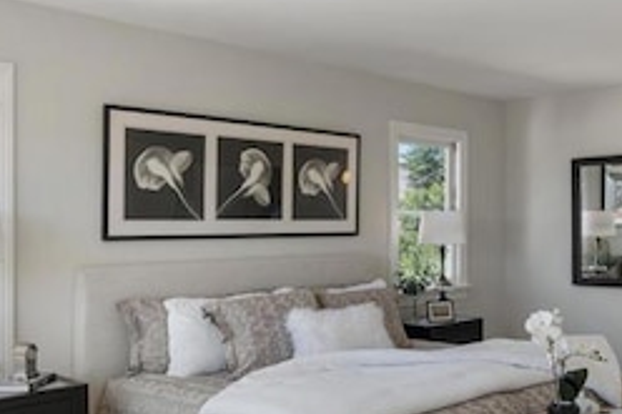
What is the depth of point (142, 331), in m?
4.00
